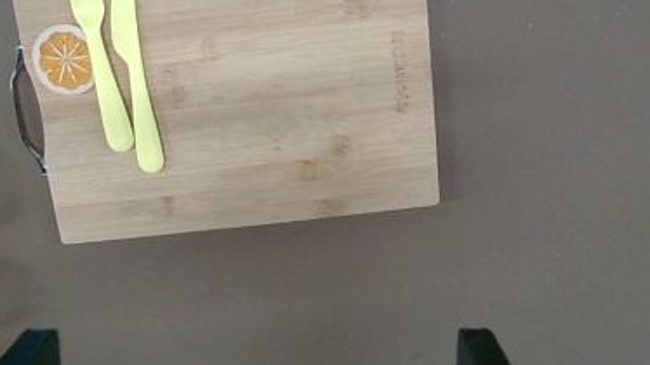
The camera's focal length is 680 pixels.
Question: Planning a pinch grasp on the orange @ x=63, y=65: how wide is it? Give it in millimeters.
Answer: 46

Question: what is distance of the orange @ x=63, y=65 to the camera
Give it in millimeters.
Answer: 541

